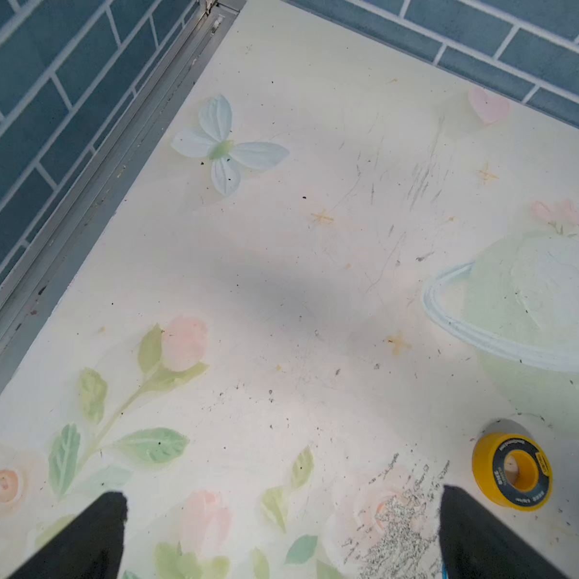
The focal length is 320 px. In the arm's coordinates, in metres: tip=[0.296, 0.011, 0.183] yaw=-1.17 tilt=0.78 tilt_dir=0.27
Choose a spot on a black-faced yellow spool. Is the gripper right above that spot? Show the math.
Black-faced yellow spool: pixel (511, 467)
Spot straight below the gripper: (253, 446)
Offset right in the picture ≈ 0.215 m
Offset up in the picture ≈ -0.017 m
Picture right, in the arm's axes = (cos(yaw), sin(yaw)) = (cos(-1.17), sin(-1.17)) = (0.390, -0.921)
Picture up, in the arm's axes = (-sin(yaw), cos(yaw)) = (0.921, 0.390)
Move = offset right × picture right + offset up × picture up = 0.215 × (0.390, -0.921) + (-0.017) × (0.921, 0.390) = (0.068, -0.205) m
New position = tip + move = (0.296, 0.011) + (0.068, -0.205) = (0.364, -0.194) m
Distance to move = √(0.068² + (-0.205)²) = 0.216 m
Lined up (within 0.02 m)? 0.216 ≥ 0.02, so no
